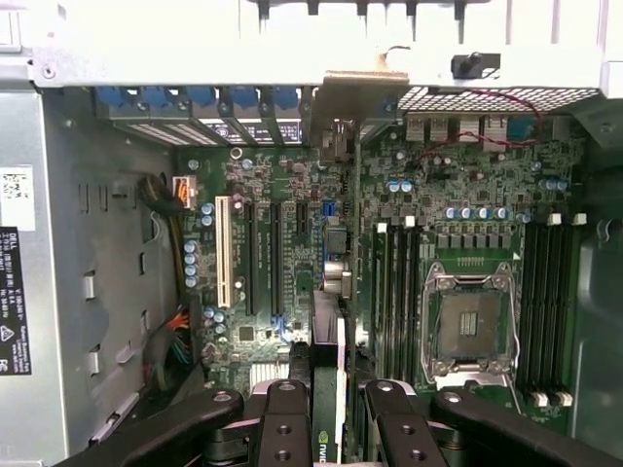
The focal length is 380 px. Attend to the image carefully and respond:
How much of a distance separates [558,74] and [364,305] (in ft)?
0.679

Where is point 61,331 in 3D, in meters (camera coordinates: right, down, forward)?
(-0.108, 0.041, 0.165)

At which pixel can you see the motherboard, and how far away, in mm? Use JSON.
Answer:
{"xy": [467, 195], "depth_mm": 304}

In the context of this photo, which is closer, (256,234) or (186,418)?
(186,418)

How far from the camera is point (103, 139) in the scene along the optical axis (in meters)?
0.197

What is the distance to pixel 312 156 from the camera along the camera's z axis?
0.300 metres

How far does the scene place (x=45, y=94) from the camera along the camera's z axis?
15.3cm

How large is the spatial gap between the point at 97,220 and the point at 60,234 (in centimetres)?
3.1

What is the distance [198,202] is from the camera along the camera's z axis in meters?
0.300

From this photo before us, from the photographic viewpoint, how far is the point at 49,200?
6.18 inches

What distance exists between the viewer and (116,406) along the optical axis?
210 millimetres

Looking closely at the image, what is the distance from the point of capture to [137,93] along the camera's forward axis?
0.604 ft

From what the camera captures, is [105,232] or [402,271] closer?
[105,232]

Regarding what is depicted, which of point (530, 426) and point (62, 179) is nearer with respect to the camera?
point (530, 426)

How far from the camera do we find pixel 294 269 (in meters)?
0.307

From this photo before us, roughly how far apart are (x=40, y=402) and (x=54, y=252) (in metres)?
0.067

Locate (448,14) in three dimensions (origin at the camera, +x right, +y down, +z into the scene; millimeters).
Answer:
(111, -182, 308)

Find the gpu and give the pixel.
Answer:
(331, 330)

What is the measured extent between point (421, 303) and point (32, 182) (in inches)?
10.56
